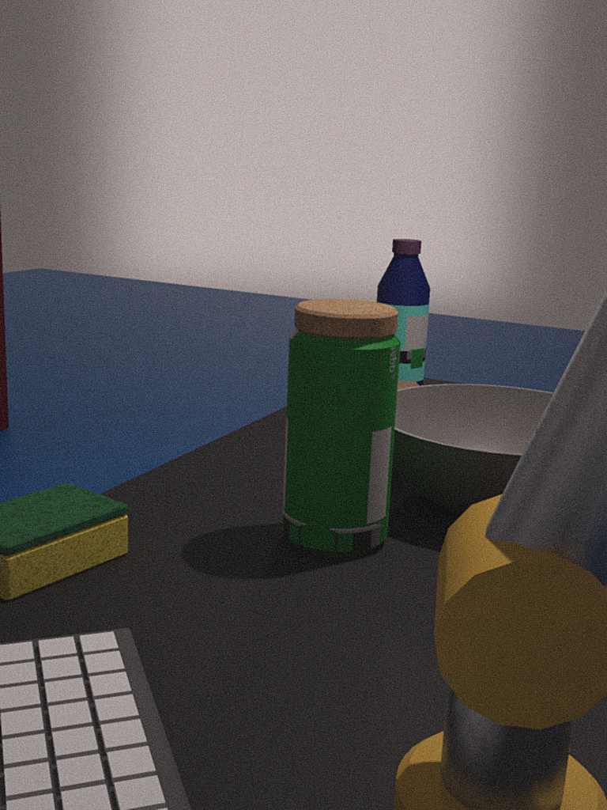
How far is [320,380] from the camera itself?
56.8 centimetres

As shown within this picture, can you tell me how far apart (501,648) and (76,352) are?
3982 millimetres

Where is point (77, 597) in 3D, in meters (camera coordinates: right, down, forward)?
(-0.126, 0.107, 0.531)

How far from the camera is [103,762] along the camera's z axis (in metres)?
0.368

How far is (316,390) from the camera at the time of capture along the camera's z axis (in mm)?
570

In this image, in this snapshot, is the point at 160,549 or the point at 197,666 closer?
the point at 197,666

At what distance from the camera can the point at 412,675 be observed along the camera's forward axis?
46.6 cm

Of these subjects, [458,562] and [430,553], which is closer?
[458,562]

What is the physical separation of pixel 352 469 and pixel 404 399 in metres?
0.189

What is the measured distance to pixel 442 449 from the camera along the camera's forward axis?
0.618 meters

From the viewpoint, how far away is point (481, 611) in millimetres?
288

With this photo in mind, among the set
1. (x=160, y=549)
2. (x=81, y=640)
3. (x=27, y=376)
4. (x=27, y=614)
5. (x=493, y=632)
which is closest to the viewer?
(x=493, y=632)

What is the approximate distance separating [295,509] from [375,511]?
0.166 feet

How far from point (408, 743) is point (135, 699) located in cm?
11.9

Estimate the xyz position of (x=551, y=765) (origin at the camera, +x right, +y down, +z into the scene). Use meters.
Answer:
(0.081, 0.118, 0.311)

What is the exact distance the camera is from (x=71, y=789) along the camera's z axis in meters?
0.350

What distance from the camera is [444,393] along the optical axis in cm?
77.7
